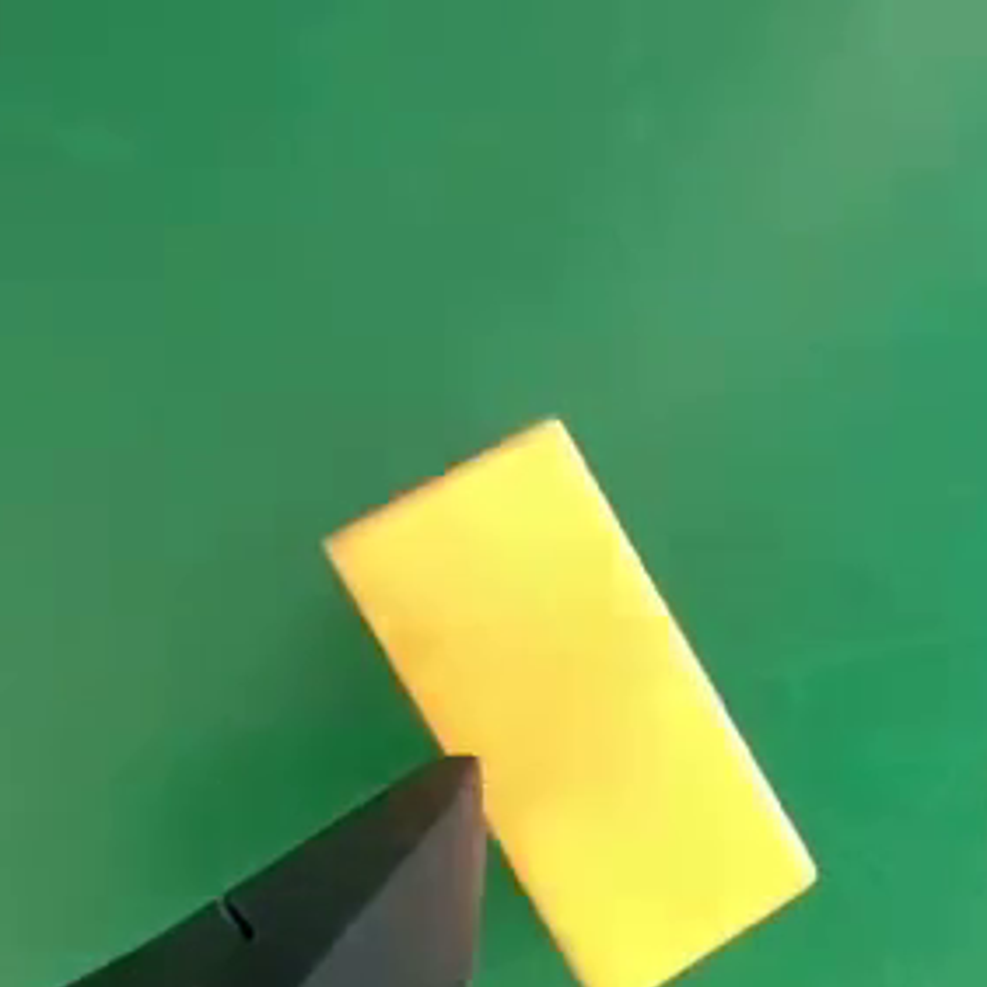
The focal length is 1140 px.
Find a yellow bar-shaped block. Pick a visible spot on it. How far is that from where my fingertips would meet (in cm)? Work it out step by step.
Where the fingertips would meet: at (773, 813), depth ~ 10.9 cm
Yellow bar-shaped block: at (568, 712), depth ~ 11.8 cm
Forward = object depth - fingertip depth = 11.8 - 10.9 = 0.9 cm
Right of the fingertips ~ -2.0 cm
Down from the fingertips ~ -0.9 cm
Distance = sqrt(forward**2 + right**2 + down**2) = sqrt(0.9**2 + (-2.0)**2 + (-0.9)**2) = 2.4 cm
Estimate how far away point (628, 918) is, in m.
0.118
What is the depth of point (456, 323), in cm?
14.9
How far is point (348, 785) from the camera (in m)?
0.145
